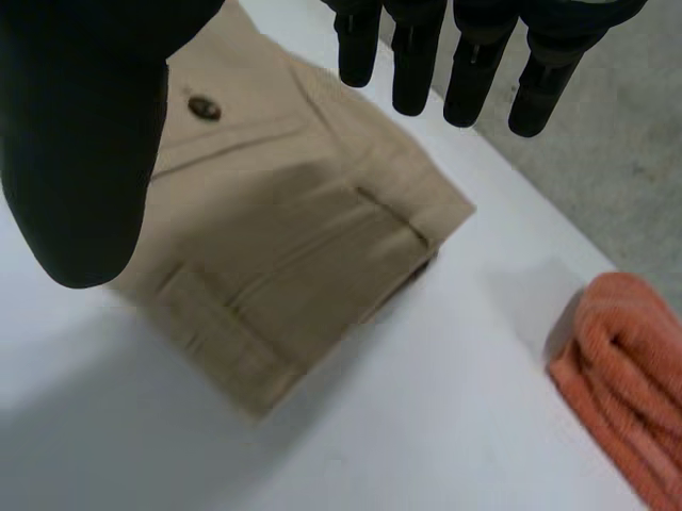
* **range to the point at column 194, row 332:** 0.167 m
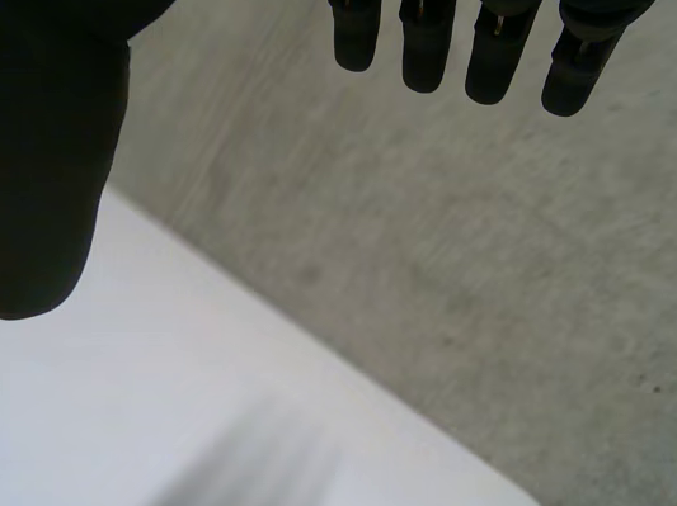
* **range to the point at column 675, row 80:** 0.554 m
